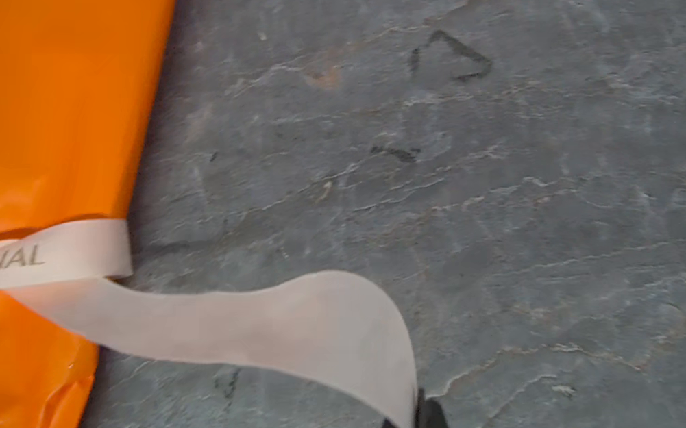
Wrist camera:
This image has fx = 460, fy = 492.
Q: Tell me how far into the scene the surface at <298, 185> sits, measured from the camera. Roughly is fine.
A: 26 centimetres
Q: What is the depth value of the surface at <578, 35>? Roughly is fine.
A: 25 centimetres
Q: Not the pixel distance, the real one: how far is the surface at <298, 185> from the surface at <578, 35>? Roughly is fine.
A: 19 centimetres
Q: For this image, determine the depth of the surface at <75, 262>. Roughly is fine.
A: 25 centimetres
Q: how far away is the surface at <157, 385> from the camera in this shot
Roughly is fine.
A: 26 centimetres
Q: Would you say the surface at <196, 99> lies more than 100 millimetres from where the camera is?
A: yep
